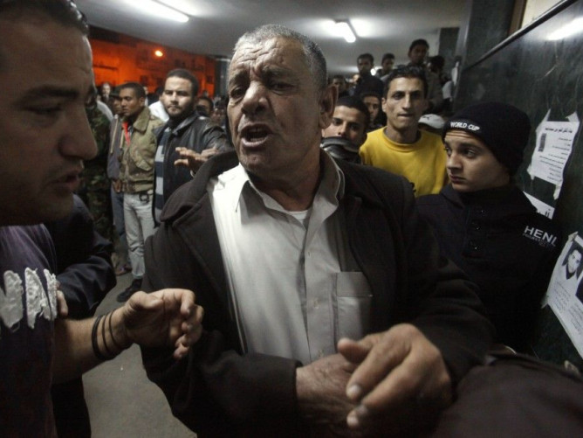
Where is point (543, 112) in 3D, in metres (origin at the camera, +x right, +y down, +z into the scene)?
(1.28, -0.54, 1.83)

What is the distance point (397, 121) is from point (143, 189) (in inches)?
101

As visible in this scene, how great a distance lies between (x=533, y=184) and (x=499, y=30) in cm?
286

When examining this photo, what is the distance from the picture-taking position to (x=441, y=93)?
16.2ft

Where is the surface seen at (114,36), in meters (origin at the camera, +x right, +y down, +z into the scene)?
(-5.60, -5.77, 11.17)

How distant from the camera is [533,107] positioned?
1994 mm

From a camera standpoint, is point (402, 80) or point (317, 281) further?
point (402, 80)

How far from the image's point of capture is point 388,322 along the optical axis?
3.71 feet

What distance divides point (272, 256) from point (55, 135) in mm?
652

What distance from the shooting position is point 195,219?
1094 mm

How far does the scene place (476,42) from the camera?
4339mm

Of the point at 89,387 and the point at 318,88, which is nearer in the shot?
the point at 318,88

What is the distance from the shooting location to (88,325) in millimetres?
1088

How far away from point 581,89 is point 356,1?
6.90 m

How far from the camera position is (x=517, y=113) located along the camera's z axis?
1648mm

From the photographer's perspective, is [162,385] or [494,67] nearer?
[162,385]

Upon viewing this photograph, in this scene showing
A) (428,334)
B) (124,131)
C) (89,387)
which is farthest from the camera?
(124,131)

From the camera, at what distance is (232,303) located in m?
1.10

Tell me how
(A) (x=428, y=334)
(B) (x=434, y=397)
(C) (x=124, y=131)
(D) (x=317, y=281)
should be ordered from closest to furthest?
(B) (x=434, y=397)
(A) (x=428, y=334)
(D) (x=317, y=281)
(C) (x=124, y=131)

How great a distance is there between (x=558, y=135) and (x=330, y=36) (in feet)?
33.1

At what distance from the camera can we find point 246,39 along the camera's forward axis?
4.02 ft

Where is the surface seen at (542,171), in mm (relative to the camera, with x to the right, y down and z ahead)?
(1202, -226, 1721)

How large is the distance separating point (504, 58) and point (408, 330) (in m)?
2.94
